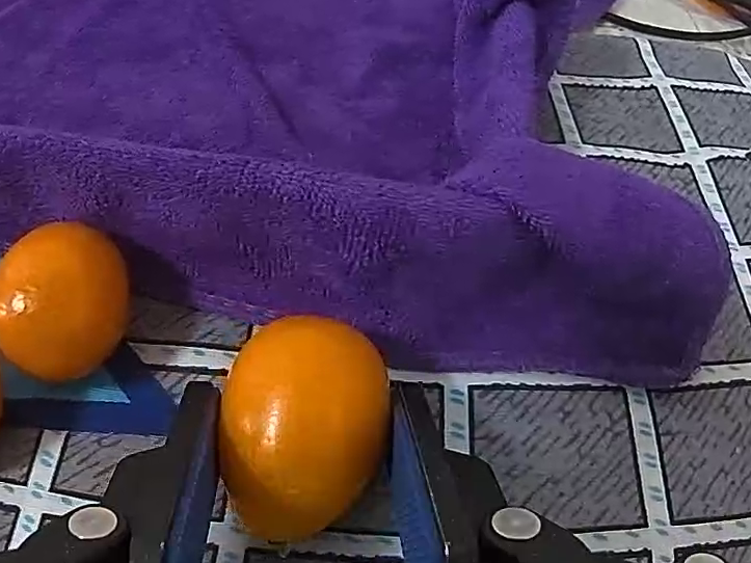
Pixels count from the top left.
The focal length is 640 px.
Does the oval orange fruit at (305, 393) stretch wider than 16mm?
yep
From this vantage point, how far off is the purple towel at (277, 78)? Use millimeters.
198mm
